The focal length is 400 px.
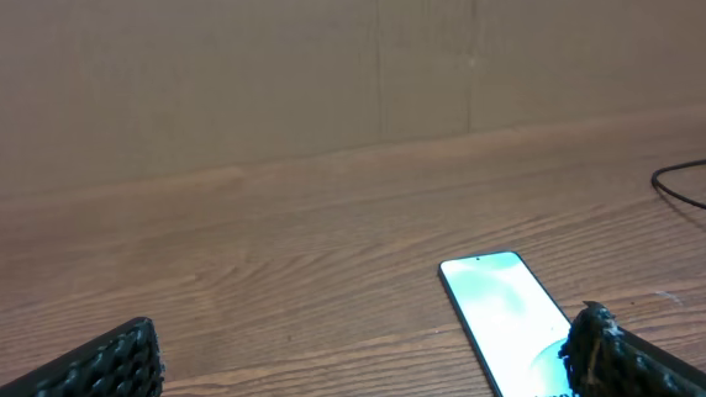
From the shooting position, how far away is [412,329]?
1.017 ft

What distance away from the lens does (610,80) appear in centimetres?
64.9

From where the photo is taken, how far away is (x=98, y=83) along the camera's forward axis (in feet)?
1.705

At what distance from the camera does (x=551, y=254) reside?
1.230 ft

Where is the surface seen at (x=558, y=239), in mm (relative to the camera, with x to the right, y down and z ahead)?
(202, 41, 392)

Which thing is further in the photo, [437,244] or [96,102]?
[96,102]

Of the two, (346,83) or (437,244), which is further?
(346,83)

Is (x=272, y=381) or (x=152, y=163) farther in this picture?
(x=152, y=163)

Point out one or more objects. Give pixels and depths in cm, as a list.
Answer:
- brown wall [327,61]: 55.8 cm

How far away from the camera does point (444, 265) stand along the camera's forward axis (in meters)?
0.361

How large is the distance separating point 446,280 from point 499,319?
0.058 metres

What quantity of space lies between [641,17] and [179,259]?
29.02 inches

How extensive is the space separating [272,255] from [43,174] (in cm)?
39.7

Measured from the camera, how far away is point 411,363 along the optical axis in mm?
285

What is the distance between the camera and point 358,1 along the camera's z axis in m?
0.531

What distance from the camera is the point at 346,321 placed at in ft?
1.063

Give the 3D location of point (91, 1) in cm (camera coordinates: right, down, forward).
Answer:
(-31.4, -23.7, 47.9)

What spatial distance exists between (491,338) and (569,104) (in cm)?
51.6
